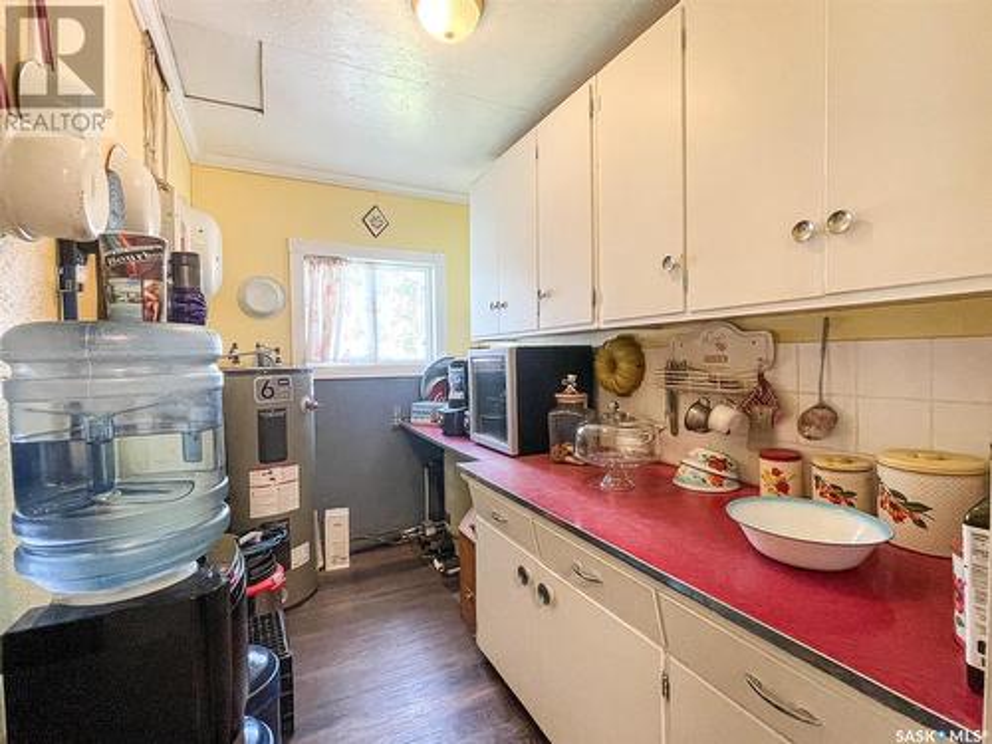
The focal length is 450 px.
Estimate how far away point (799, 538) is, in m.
0.93
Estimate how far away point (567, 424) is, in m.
1.82
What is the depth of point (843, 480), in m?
1.06
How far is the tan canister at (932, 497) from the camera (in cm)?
90.3
